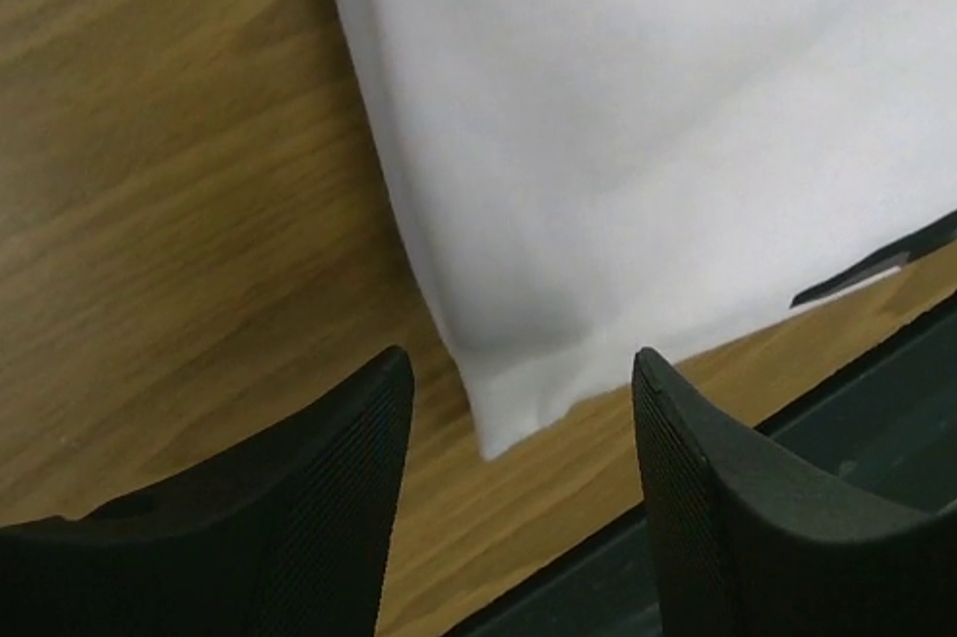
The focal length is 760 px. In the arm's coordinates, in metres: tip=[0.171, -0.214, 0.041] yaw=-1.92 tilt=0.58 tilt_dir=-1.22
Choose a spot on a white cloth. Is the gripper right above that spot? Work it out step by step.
White cloth: pixel (692, 45)
Going straight down, the gripper lands at: (495, 334)
Error right in the picture ≈ 0.041 m
Error up in the picture ≈ 0.056 m
Picture right, in the arm's axes = (cos(yaw), sin(yaw)) = (cos(-1.92), sin(-1.92)) = (-0.342, -0.940)
Picture up, in the arm's axes = (-sin(yaw), cos(yaw)) = (0.940, -0.342)
Move = error right * picture right + error up * picture up = 0.041 * (-0.342, -0.940) + 0.056 * (0.940, -0.342) = (0.039, -0.058) m
Goal = tip + move = (0.171, -0.214) + (0.039, -0.058) = (0.210, -0.272) m
Distance to move = sqrt(0.039^2 + (-0.058)^2) = 0.070 m
Lined up (within 0.02 m)? 0.070 >= 0.02, so no
